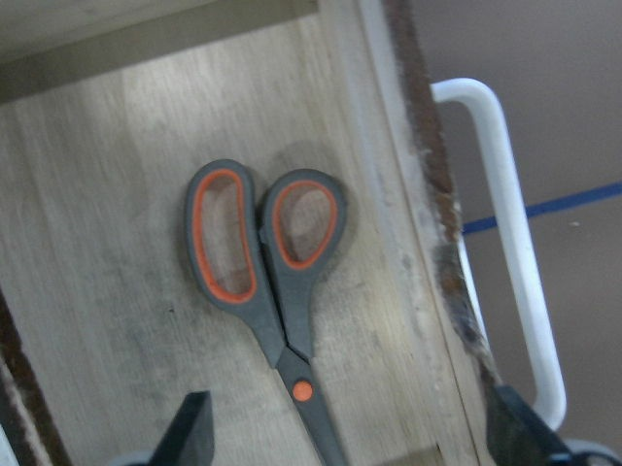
Locate the scissors and estimate the distance from the camera (cm). Answer: x=267, y=281, 22.4 centimeters
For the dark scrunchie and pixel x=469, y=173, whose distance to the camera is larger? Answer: I can't find the dark scrunchie in this picture.
Camera-to-pixel x=137, y=290 range? Answer: Close to 22.4 centimeters.
Please estimate how far pixel x=356, y=301 lies from pixel x=385, y=382. Answer: About 4.5 centimeters.
